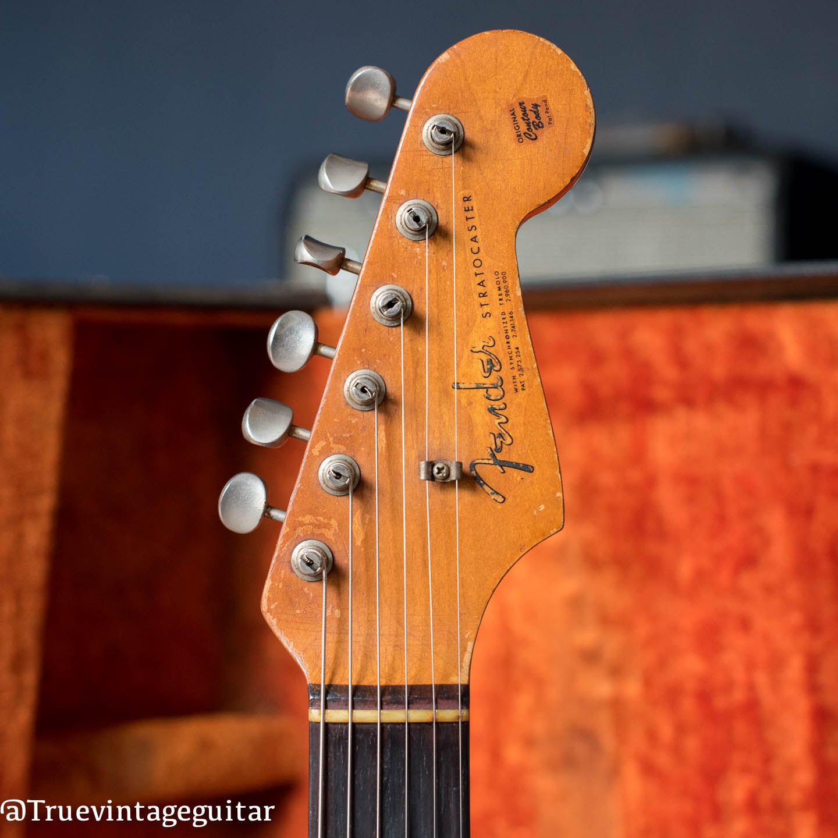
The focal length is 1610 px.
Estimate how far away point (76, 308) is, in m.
0.55
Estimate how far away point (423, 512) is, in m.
0.42
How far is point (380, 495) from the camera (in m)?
0.42
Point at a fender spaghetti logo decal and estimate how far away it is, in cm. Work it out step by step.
Location: (498, 419)
Opposite edges: (486, 338), (499, 503)
Apparent size = sqrt((499 - 486)^2 + (503 - 338)^2) = 166 px
Physical size ≈ 4.4 cm
Depth = focal length * physical size / apparent size = 1610 * 4.4 / 166 = 42.7 cm
